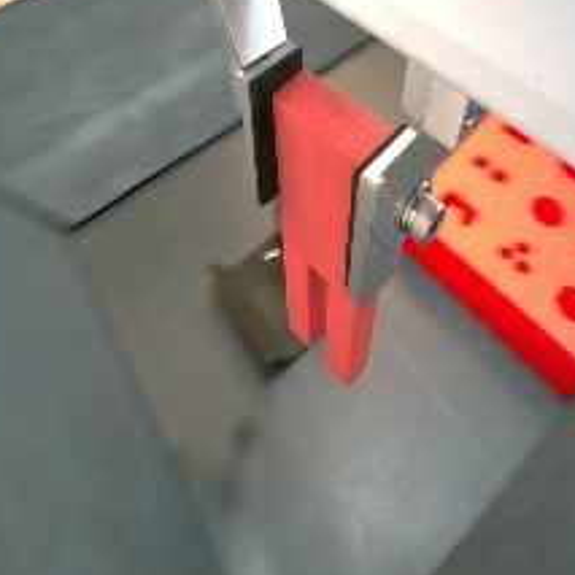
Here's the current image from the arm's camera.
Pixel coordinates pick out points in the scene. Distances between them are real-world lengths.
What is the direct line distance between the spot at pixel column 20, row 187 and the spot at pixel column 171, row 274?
20.8 centimeters.
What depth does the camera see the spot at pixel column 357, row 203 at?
11.2 centimeters.
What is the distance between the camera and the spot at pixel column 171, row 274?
52.3 centimeters.
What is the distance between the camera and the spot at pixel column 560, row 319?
41.1 centimeters.
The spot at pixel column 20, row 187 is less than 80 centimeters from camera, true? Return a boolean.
True
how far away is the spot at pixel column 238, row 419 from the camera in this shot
43.7 centimeters.
